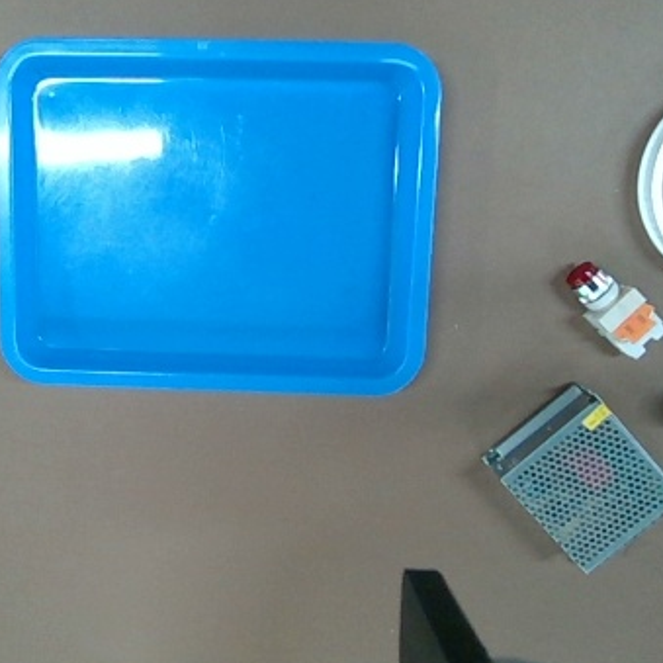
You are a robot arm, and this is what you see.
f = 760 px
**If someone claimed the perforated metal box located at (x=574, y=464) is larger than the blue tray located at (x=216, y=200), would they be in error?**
Yes.

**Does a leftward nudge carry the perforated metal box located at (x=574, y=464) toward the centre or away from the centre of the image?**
Toward the centre.

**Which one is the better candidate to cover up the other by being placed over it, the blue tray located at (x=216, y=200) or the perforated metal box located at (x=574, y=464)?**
The blue tray.

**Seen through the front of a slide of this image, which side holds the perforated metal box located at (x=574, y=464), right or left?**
Right.

